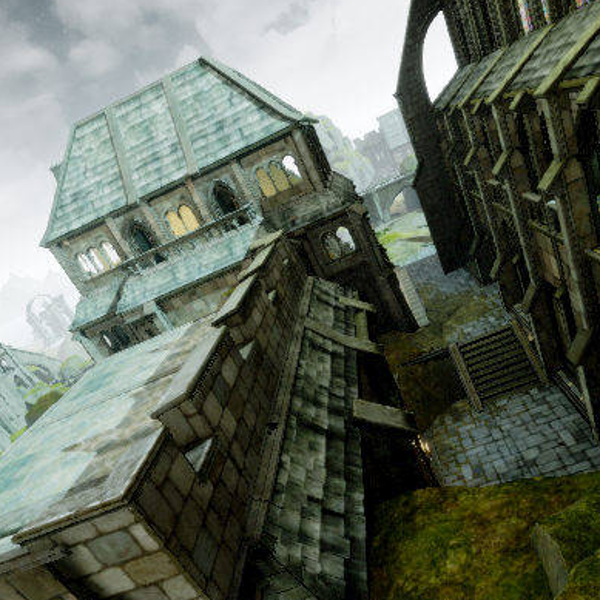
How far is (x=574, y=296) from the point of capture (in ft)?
64.9

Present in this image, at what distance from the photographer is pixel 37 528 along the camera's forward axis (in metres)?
5.17

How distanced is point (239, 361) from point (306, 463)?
2.26 m

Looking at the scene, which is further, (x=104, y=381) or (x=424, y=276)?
(x=424, y=276)

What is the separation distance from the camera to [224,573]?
5.85 meters

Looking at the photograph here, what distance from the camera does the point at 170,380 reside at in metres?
14.3

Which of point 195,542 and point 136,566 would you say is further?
point 195,542

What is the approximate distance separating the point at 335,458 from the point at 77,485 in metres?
5.54

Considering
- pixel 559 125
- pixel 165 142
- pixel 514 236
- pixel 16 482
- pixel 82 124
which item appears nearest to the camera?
pixel 16 482

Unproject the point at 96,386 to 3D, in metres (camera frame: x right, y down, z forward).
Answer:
(-6.84, 3.07, 17.46)

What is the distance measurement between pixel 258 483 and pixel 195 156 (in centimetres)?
2902

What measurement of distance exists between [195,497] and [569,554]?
4360 mm

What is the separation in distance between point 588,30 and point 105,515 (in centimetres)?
1833

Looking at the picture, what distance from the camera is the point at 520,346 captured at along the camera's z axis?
2720cm

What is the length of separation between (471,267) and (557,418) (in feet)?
63.0

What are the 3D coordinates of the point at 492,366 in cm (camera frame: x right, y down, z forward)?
(1123, 386, 2729)

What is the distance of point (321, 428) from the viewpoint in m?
9.98

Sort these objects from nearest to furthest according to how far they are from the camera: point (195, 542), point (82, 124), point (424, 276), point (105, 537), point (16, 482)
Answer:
point (105, 537), point (195, 542), point (16, 482), point (82, 124), point (424, 276)

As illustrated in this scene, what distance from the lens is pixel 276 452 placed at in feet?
27.9

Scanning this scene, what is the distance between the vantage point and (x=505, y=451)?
21.8 metres

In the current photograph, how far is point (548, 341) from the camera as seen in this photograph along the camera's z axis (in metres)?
24.2

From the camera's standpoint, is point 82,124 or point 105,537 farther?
point 82,124

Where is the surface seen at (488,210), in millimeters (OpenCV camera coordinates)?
(10954, -5023, 28509)
